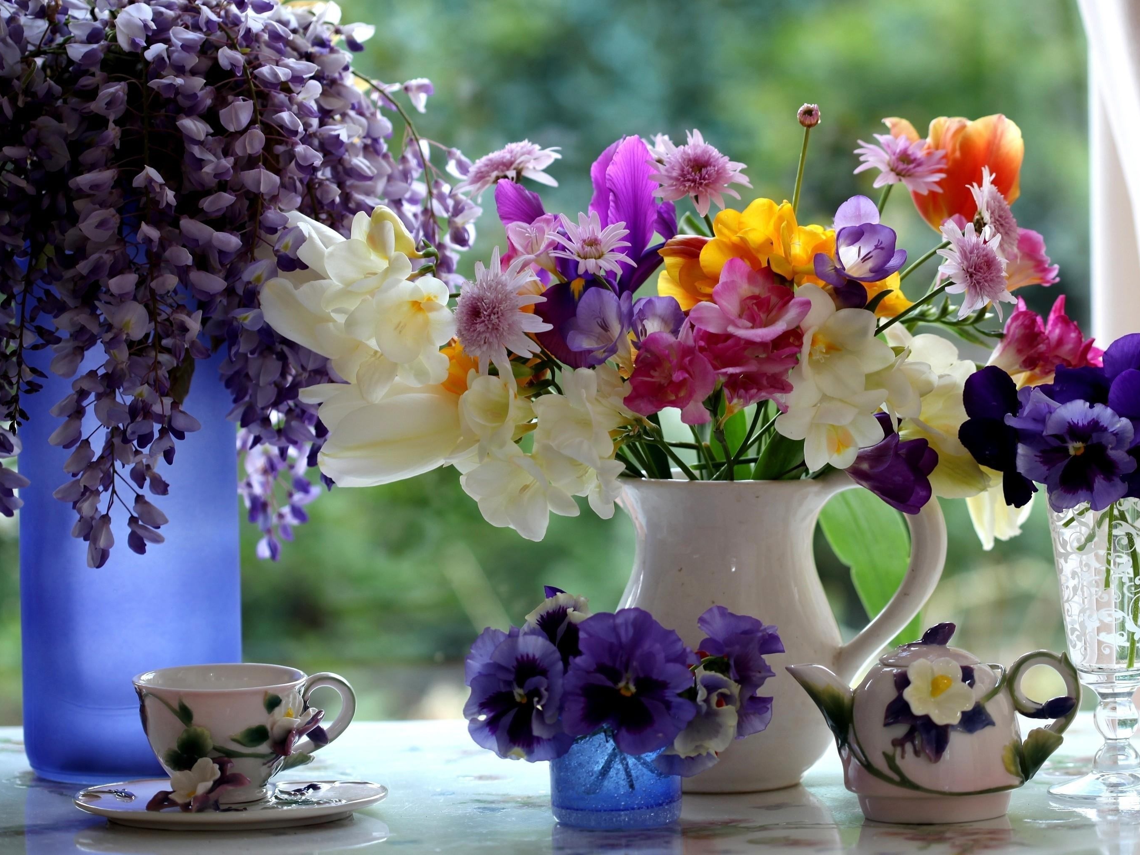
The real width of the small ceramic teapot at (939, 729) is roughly 9.9 centimeters.
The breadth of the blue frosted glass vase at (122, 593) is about 10.7 centimeters.
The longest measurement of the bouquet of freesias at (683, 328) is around 32.9 centimeters.
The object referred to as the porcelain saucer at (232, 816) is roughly 12.9 centimeters long.
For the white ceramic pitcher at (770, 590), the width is 12.9 centimeters.
